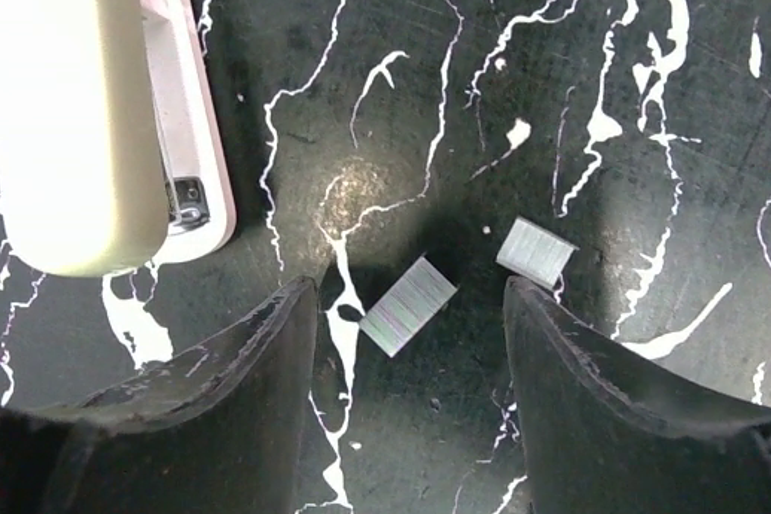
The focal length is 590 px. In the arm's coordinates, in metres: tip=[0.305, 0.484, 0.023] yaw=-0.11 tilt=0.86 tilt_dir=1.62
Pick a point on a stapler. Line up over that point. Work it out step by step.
Stapler: pixel (107, 146)
Going straight down, the gripper lands at: (416, 293)
Error right in the image ≈ -0.052 m
Error up in the image ≈ 0.036 m
Image right, in the arm's axes = (cos(yaw), sin(yaw)) = (cos(-0.11), sin(-0.11)) = (0.994, -0.110)
Image up, in the arm's axes = (-sin(yaw), cos(yaw)) = (0.110, 0.994)
Move = error right × image right + error up × image up = -0.052 × (0.994, -0.110) + 0.036 × (0.110, 0.994) = (-0.048, 0.042) m
New position = tip + move = (0.305, 0.484) + (-0.048, 0.042) = (0.257, 0.526) m
Distance to move = √((-0.048)² + 0.042²) = 0.064 m
Lined up already (within 0.02 m)? 0.064 ≥ 0.02, so no
